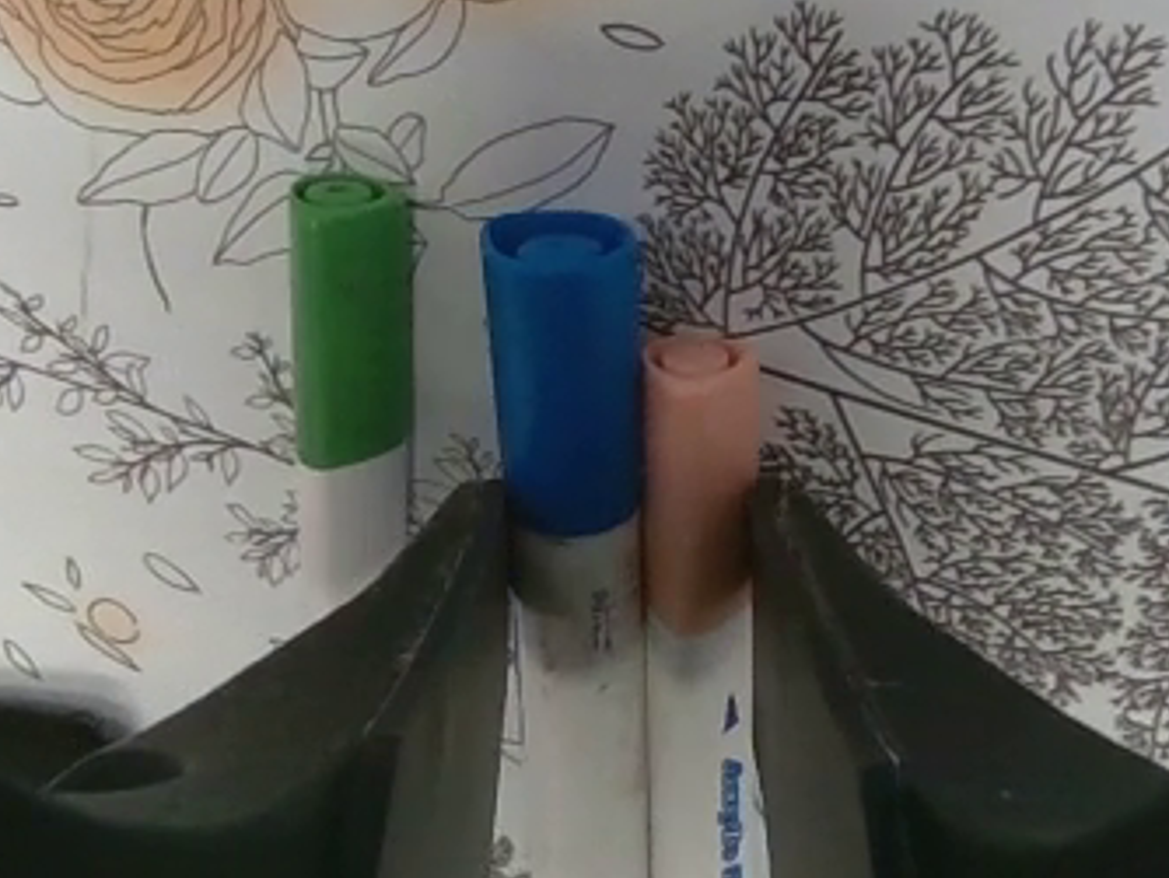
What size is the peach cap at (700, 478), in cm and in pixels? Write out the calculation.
Physical size ≈ 3.2 cm
Opposite edges: (697, 631), (703, 337)
Apparent size = √((703 - 697)² + (631 - 337)²) = 294 px
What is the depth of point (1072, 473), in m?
0.142
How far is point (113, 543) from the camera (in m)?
0.178
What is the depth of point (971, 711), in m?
0.086
